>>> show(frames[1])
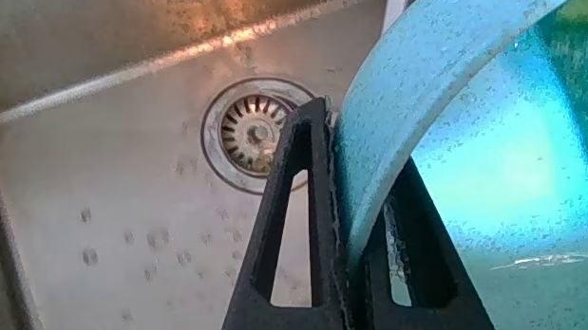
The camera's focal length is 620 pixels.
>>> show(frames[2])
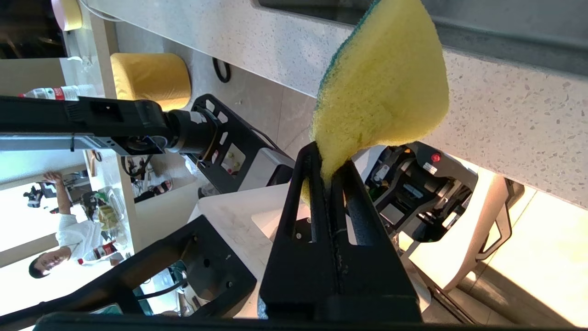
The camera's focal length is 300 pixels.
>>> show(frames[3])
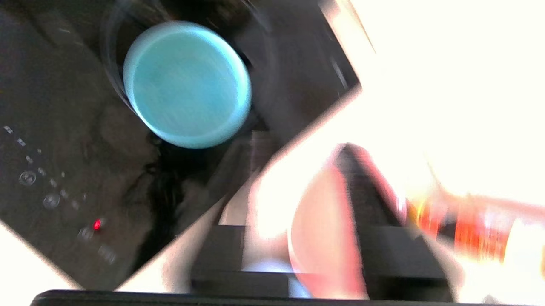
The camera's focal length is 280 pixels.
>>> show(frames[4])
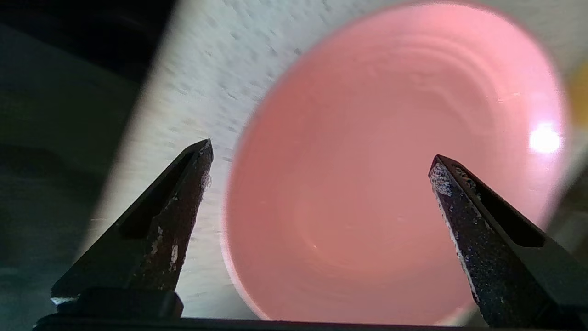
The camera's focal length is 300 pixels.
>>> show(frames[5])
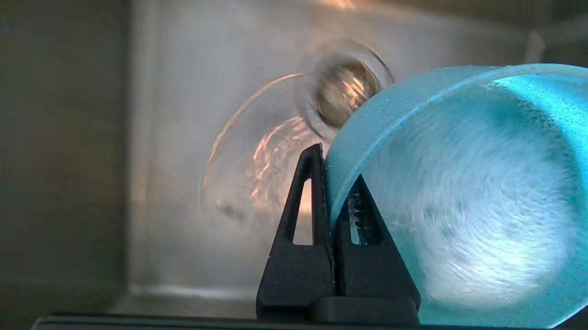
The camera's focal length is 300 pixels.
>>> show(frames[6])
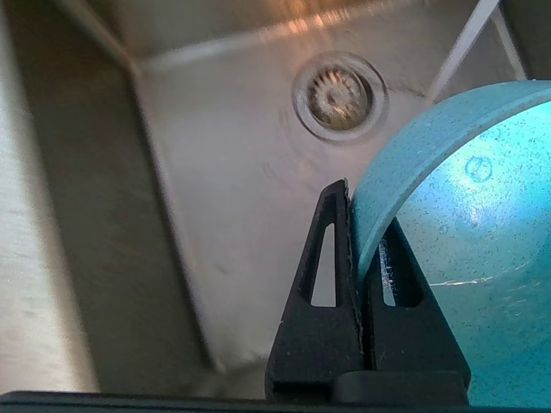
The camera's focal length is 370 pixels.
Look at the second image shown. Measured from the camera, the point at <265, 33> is 45 centimetres away.
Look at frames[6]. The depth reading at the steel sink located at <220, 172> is 46 centimetres.
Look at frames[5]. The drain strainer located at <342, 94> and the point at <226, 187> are 18 centimetres apart.
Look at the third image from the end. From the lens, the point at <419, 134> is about 19 centimetres away.
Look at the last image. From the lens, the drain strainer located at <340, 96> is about 47 centimetres away.
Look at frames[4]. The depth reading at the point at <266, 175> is 16 centimetres.
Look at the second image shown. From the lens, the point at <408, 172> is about 106 centimetres away.
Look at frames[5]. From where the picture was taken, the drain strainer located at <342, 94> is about 36 centimetres away.
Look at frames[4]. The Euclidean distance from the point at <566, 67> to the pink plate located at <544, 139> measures 5 centimetres.
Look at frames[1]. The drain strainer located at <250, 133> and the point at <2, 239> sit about 23 centimetres from each other.
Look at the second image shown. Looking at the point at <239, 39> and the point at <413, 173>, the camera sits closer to the point at <239, 39>.
